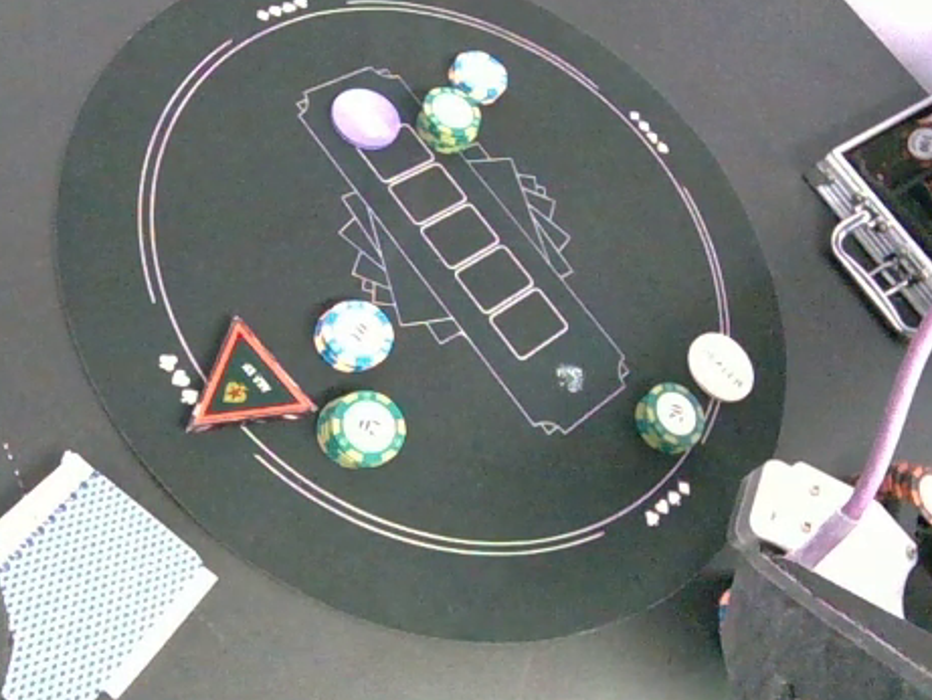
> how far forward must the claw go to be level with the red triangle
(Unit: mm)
293 millimetres
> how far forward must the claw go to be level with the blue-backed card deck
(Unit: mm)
180 millimetres
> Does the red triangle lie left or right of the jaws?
Left
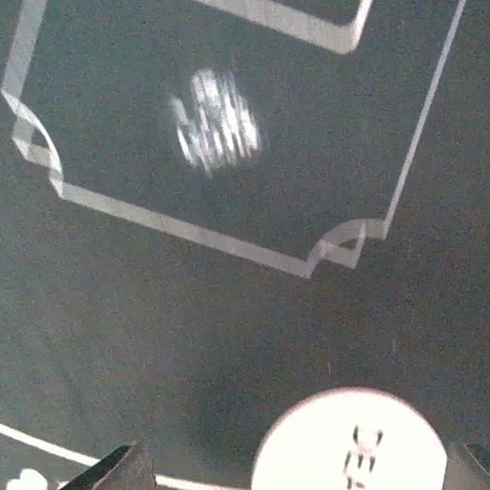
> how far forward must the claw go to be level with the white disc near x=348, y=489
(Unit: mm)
11 millimetres
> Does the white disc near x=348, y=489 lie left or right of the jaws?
Right
